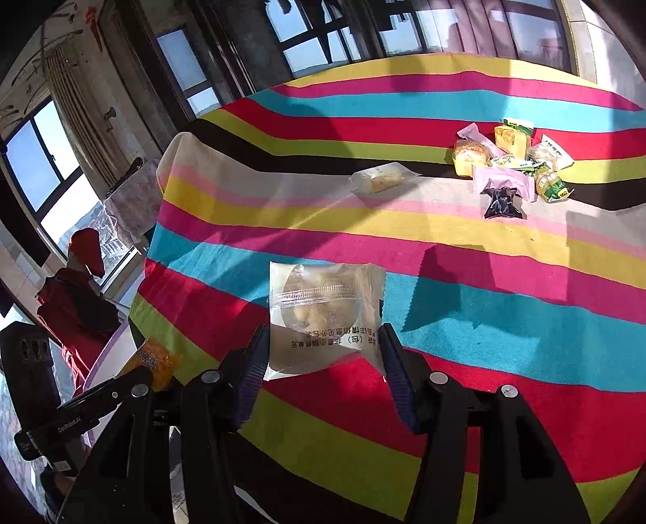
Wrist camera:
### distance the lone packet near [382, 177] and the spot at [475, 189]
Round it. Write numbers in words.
Five inches

